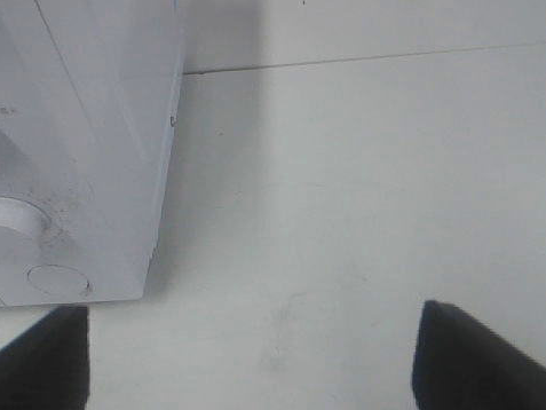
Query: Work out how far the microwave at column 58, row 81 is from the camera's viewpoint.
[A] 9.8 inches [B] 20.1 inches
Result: [A]
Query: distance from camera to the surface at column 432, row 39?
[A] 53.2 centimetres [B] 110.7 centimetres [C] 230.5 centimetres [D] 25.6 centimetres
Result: [A]
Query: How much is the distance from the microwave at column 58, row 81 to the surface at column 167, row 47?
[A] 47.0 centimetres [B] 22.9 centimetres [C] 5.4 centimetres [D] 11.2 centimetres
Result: [B]
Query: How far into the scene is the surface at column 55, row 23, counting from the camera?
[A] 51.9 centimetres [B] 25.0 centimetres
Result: [B]
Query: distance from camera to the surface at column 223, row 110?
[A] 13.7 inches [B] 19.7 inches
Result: [B]
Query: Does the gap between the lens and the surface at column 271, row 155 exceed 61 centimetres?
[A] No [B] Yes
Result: [A]
